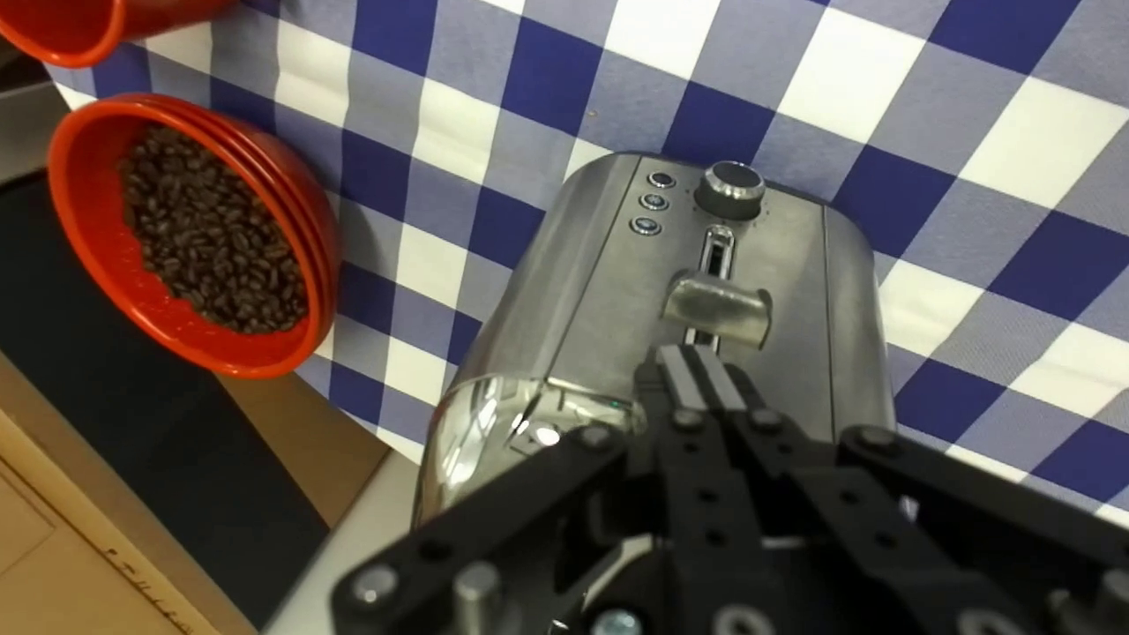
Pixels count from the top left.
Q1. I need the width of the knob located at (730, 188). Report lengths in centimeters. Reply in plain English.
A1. A grasp on the knob located at (730, 188) requires a jaw opening of about 2.4 centimeters.

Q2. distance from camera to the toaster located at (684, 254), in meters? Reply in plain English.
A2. The toaster located at (684, 254) has a depth from the camera of 0.238 meters.

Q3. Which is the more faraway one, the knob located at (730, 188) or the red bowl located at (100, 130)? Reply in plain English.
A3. For the knob located at (730, 188) versus the red bowl located at (100, 130), the deeper object is the red bowl.

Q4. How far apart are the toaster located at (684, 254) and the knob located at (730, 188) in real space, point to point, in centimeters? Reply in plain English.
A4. The distance separating the toaster located at (684, 254) and the knob located at (730, 188) is roughly 3.8 centimeters.

